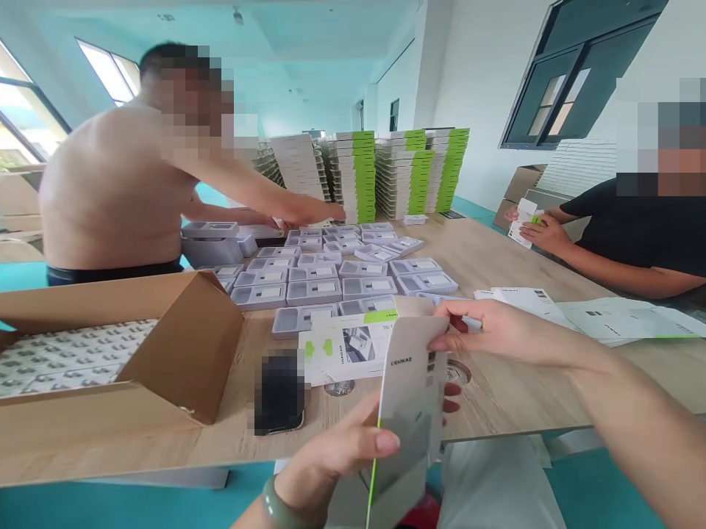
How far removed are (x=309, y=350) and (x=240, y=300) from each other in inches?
11.47

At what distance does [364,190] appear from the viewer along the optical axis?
966 mm

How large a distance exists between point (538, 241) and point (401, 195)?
0.587 metres

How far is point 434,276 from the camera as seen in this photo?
637 millimetres

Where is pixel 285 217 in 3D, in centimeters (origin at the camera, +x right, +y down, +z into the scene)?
(-17.1, -16.0, 57.3)

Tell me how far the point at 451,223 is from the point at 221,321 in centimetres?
103.0

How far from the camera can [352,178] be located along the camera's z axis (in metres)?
0.941

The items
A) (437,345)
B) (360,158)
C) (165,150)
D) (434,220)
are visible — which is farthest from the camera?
(434,220)

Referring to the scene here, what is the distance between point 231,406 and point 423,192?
1.119 m

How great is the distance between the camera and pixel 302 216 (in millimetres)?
600

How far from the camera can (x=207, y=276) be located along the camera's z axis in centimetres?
43.1

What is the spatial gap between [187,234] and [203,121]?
1.290 feet

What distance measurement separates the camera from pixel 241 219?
858 mm

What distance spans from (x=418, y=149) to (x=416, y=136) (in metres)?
0.084

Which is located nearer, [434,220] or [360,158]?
[360,158]

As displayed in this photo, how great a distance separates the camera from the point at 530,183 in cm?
209.0

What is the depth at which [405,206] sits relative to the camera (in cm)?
107.8

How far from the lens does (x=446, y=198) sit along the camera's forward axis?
44.76 inches

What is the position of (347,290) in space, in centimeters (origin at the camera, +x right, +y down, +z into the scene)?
(-1.4, 8.9, 59.1)

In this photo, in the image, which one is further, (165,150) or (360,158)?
(360,158)

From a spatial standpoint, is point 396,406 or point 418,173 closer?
point 396,406

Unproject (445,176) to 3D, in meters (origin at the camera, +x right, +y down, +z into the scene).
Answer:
(0.441, -0.559, 1.078)

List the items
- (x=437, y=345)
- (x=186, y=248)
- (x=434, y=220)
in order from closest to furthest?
1. (x=437, y=345)
2. (x=186, y=248)
3. (x=434, y=220)
